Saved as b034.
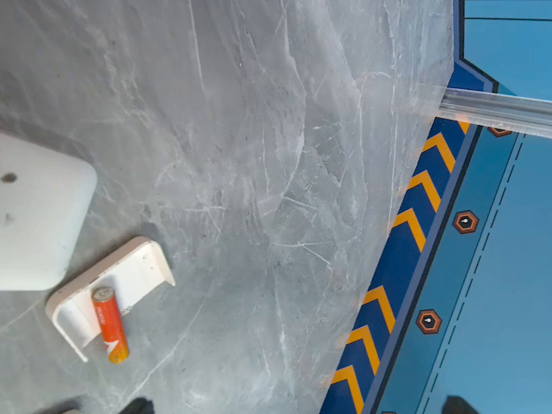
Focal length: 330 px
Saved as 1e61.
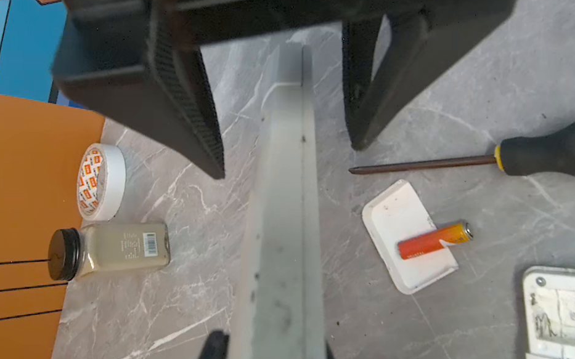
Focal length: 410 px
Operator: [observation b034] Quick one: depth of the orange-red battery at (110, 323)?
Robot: about 170 mm
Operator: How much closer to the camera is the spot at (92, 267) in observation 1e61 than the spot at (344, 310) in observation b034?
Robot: 127 mm
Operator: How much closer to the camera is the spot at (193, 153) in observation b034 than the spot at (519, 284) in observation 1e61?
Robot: 35 mm
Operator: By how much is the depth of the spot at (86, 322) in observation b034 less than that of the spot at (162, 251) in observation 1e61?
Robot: 263 mm
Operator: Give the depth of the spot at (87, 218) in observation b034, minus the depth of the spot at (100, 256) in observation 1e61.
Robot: -223 mm
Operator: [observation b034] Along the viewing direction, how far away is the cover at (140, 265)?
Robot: about 184 mm
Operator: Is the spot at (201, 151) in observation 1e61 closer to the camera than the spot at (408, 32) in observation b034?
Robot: yep
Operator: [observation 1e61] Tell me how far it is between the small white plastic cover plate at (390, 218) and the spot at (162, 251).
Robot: about 255 mm
